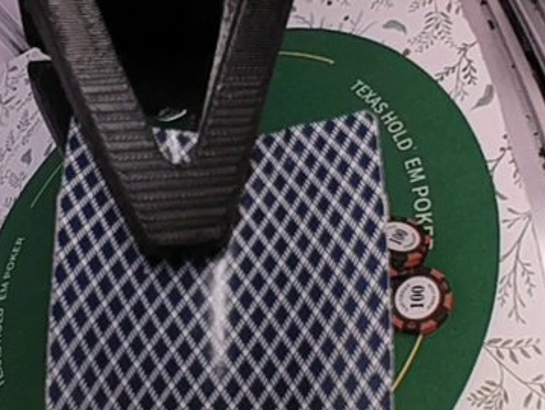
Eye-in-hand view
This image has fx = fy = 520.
Operator: Please identify which of pixel (474, 111) and pixel (415, 325) is nearest the camera.
Robot: pixel (415, 325)
Operator: Say whether pixel (457, 236) sits closer to the lens than pixel (239, 73) does. (Y/N)
Robot: N
Operator: Checking: how far is pixel (532, 263) from my camera right now? Roughly is fine.
Robot: 28 cm
Operator: Between pixel (428, 319) and pixel (87, 2), which is at greater depth?
Robot: pixel (428, 319)
Operator: What's the 3D distance pixel (532, 263) to pixel (87, 2)? Roughly is fine.
Robot: 28 cm
Operator: Roughly how far is pixel (428, 319) from pixel (457, 236) in the actual scene? Roughly is fine.
Robot: 6 cm
